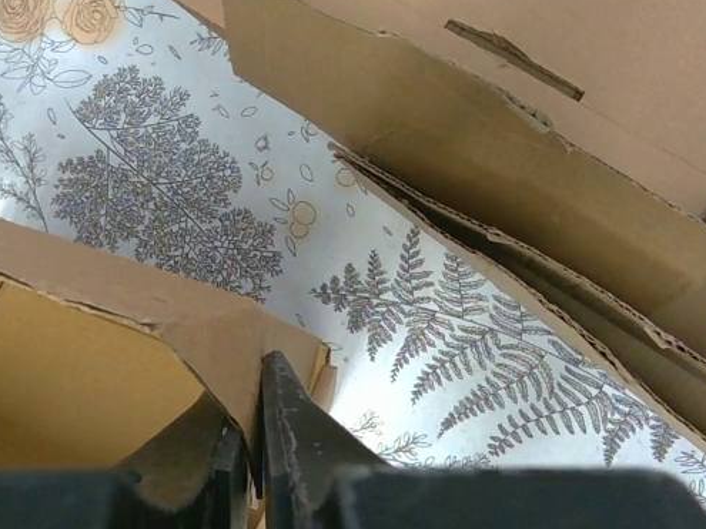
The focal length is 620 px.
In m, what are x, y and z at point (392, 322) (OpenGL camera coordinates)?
(0.016, -0.026, -0.273)

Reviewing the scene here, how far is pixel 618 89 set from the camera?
0.25 metres

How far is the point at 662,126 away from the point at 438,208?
0.335 feet

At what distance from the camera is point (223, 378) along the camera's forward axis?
10.5 centimetres

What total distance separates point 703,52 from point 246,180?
0.18 meters

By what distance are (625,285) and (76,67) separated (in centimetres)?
25.3

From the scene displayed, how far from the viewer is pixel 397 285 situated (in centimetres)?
27.3

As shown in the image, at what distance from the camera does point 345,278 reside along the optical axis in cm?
27.5

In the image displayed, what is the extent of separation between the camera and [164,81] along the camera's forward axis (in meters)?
0.28

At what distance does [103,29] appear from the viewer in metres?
0.28

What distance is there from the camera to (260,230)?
278 mm

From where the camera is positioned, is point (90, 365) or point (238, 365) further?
point (90, 365)

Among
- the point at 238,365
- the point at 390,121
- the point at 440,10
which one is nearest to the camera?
the point at 238,365

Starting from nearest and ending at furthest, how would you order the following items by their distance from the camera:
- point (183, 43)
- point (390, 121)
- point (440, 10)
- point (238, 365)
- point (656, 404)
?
1. point (238, 365)
2. point (656, 404)
3. point (390, 121)
4. point (440, 10)
5. point (183, 43)

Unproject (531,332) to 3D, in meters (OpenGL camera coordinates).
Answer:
(0.072, -0.029, -0.269)

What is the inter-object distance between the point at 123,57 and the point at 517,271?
206 millimetres

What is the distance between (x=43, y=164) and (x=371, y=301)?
173 millimetres

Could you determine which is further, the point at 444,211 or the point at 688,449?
the point at 688,449

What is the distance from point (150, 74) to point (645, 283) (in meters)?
0.22

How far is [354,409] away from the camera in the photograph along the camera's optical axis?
275 millimetres

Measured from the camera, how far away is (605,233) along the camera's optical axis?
0.20 meters

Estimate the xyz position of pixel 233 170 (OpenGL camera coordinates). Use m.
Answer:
(-0.055, 0.043, -0.279)

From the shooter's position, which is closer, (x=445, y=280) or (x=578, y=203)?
(x=578, y=203)
